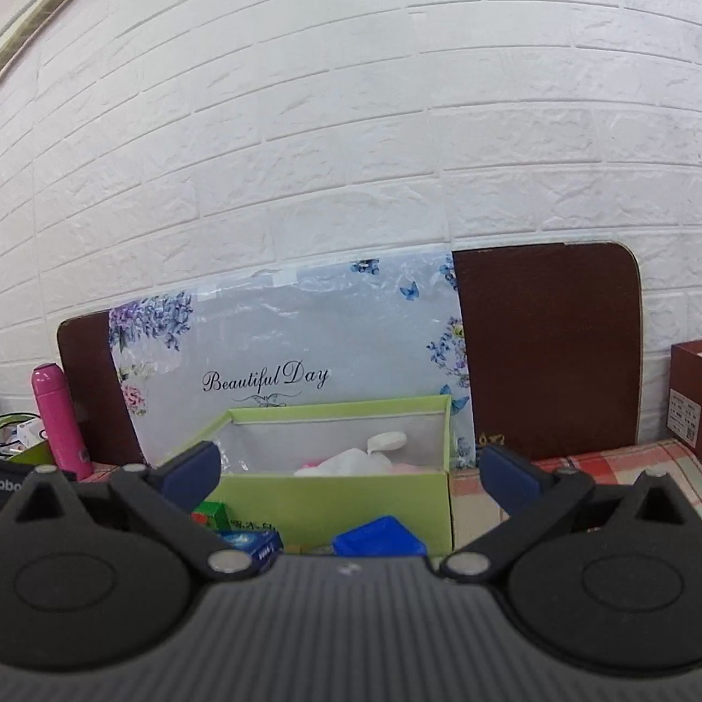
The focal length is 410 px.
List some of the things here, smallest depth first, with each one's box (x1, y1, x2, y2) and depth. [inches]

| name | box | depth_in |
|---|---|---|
| blue plastic object | [332, 516, 427, 557] | 10.8 |
| small green box | [193, 501, 231, 531] | 12.8 |
| brown wooden board | [454, 243, 642, 459] | 15.6 |
| floral plastic sheet | [110, 247, 474, 467] | 17.1 |
| green cardboard box | [197, 395, 453, 556] | 19.6 |
| pink thermos bottle | [31, 364, 93, 480] | 20.5 |
| brown wooden board | [57, 311, 144, 465] | 22.8 |

